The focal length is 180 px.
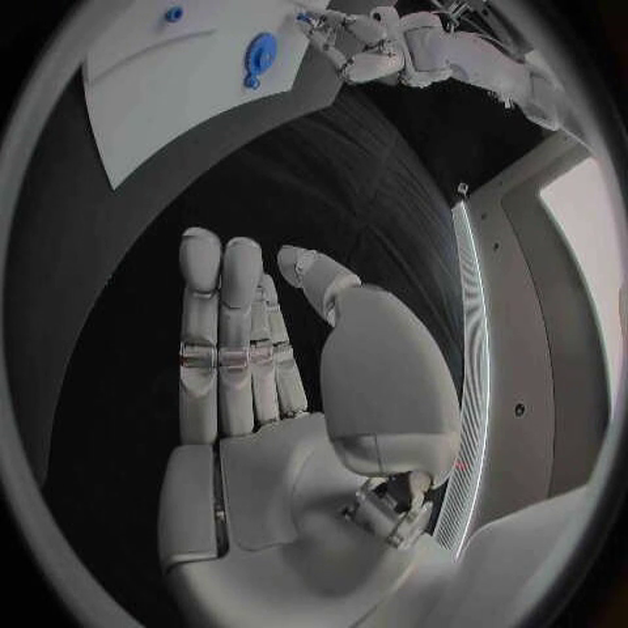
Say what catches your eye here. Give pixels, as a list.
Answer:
- round blue disc [261, 55]
- white task board [145, 98]

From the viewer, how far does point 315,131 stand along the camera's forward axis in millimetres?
919

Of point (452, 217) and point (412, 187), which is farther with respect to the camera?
point (452, 217)

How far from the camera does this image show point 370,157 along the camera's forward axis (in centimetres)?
116.7

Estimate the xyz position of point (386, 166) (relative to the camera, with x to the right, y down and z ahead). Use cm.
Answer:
(69.6, -104.6, 126.6)

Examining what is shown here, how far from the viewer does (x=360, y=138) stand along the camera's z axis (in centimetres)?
118.3

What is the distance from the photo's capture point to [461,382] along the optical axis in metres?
1.191

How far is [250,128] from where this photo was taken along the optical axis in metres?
0.280

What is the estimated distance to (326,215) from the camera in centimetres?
79.2

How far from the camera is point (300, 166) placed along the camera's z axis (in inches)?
30.51

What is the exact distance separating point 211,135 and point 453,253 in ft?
8.075

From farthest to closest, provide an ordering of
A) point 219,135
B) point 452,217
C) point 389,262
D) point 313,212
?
point 452,217
point 389,262
point 313,212
point 219,135

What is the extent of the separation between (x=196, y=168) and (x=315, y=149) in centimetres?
89.4

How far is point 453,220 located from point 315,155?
2548mm

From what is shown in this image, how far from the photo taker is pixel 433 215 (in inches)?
62.00

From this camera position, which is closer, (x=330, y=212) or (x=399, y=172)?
(x=330, y=212)

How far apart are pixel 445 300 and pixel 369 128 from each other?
1.536m

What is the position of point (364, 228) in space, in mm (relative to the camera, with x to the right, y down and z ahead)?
(313, -381, 910)
